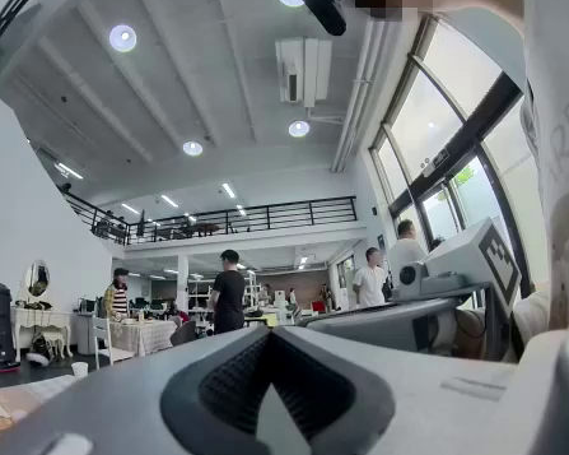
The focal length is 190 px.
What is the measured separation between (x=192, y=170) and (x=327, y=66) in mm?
5018

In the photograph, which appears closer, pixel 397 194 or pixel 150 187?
pixel 397 194

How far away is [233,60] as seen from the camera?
3.574 meters

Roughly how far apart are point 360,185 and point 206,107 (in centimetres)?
477.2

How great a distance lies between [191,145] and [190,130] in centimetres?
145.6

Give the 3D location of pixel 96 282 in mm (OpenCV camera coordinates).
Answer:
(-3771, 1111, 2765)

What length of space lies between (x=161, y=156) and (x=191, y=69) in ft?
11.804

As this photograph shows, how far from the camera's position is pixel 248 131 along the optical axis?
18.532 ft

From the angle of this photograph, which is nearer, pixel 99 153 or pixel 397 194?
pixel 397 194

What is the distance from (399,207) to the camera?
376.4 centimetres

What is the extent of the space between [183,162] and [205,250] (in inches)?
133.48

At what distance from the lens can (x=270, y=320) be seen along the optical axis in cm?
293.8

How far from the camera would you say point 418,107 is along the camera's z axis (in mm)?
2785

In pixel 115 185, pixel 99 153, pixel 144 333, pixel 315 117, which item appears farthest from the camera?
pixel 115 185

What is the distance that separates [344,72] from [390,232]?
381.2 cm

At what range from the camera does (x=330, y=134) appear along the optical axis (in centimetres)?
571.7

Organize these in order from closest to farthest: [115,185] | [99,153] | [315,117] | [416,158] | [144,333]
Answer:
[144,333], [416,158], [315,117], [99,153], [115,185]

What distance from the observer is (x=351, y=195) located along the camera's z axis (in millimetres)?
5557

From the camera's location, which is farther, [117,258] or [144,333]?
[117,258]

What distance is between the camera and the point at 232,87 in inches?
166.16

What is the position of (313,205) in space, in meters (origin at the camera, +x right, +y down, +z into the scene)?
(0.861, -0.634, 5.615)

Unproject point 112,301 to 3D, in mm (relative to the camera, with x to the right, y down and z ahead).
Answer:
(-2387, 1045, 1994)

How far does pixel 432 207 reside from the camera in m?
2.916
